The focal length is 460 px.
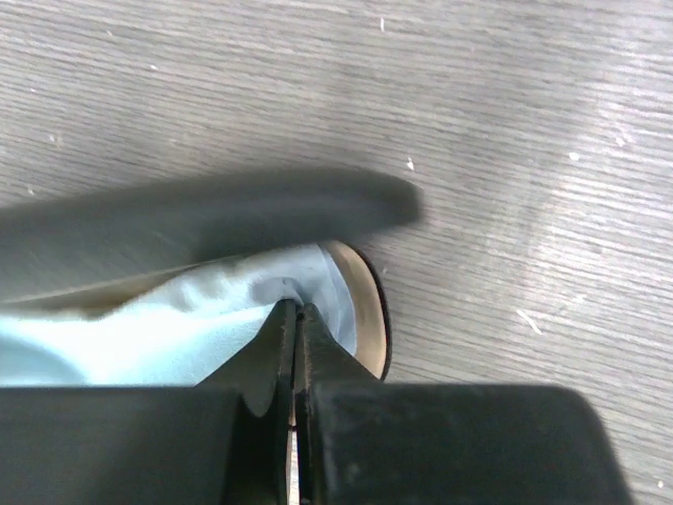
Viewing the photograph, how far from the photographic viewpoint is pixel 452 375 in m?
0.153

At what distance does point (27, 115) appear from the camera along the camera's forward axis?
151 mm

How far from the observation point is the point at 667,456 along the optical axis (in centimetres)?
15.0

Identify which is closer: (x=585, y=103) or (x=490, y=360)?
(x=585, y=103)

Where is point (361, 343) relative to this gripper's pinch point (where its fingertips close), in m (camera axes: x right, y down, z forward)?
(0.022, 0.010, 0.002)

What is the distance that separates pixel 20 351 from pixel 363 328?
12.6 centimetres

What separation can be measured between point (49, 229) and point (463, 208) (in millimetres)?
140

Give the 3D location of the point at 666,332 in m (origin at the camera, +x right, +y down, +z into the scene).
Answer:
(0.097, 0.024, 0.141)

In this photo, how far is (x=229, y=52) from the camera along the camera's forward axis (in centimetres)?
13.7

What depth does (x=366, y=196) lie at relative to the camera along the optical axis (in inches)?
5.52

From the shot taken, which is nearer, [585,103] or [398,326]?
[585,103]

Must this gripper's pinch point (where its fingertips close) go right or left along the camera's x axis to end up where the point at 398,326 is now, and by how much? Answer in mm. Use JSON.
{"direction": "right", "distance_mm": 34}

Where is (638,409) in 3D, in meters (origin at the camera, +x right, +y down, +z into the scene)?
(0.094, 0.049, 0.148)

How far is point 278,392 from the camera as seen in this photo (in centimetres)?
7.5

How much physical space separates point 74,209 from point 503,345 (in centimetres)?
15.2

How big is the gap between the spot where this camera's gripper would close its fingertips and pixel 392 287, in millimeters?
33

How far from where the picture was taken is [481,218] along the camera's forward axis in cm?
14.0

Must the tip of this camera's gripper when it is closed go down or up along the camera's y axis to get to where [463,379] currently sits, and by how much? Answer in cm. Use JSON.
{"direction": "down", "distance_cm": 2.2}

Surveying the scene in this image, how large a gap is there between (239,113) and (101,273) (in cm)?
7.4

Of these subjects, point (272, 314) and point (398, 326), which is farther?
point (398, 326)

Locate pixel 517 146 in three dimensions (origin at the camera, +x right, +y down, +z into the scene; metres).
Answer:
(0.051, -0.030, 0.133)

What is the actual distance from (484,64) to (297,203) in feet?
0.216

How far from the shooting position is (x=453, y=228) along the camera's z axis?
0.464 feet

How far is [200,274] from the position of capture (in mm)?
151

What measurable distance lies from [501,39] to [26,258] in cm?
16.9
